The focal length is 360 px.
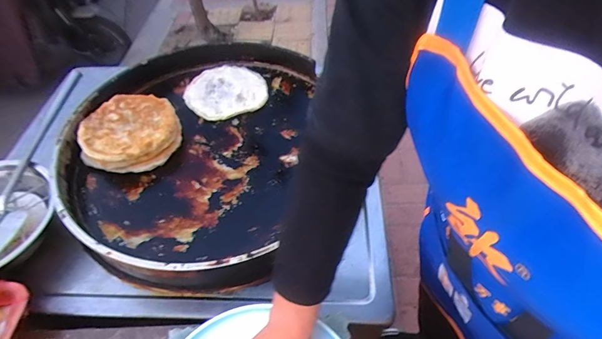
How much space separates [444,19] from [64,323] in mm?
618

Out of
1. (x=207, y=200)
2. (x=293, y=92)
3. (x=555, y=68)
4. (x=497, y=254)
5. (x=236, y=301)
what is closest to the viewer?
(x=555, y=68)

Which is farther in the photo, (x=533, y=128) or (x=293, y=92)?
(x=293, y=92)

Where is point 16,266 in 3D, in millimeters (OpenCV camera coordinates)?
(-461, 157, 588)

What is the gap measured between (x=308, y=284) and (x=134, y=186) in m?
0.407

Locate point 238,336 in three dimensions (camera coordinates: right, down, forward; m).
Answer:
(-0.077, 0.208, 0.451)

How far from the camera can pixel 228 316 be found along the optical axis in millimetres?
469

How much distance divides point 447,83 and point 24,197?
741mm

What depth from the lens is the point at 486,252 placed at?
0.248 metres

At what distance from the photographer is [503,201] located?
0.216m

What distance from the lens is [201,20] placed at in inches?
95.43

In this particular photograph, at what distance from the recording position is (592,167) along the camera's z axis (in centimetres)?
16.1

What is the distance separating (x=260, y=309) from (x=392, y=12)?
1.257 ft

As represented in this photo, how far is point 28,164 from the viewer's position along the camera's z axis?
64.9 cm

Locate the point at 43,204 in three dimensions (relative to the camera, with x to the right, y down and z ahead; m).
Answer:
(-0.439, 0.059, 0.618)

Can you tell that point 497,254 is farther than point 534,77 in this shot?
Yes

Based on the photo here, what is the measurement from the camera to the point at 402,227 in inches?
53.68

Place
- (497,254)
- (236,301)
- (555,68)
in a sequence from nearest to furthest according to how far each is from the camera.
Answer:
1. (555,68)
2. (497,254)
3. (236,301)

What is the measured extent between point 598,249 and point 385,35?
16.7 centimetres

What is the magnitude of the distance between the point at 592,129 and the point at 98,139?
2.279 feet

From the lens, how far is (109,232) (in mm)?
588

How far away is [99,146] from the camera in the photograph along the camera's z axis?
2.100ft

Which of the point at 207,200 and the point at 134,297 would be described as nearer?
the point at 134,297
